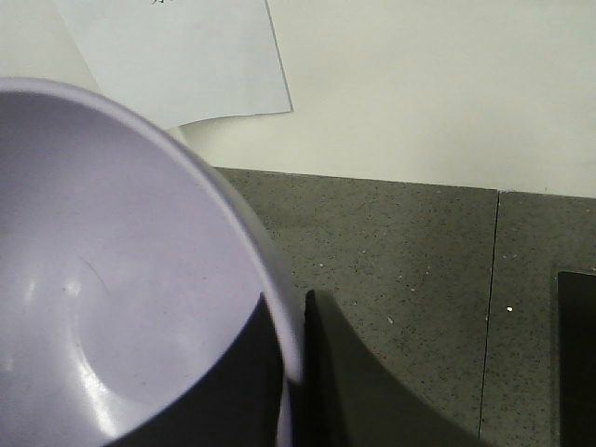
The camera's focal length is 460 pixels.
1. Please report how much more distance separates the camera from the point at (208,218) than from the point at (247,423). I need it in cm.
6.8
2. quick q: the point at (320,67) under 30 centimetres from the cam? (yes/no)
no
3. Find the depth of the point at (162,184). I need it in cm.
13.3
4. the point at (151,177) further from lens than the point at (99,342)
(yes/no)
no
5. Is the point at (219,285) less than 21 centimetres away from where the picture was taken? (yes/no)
yes
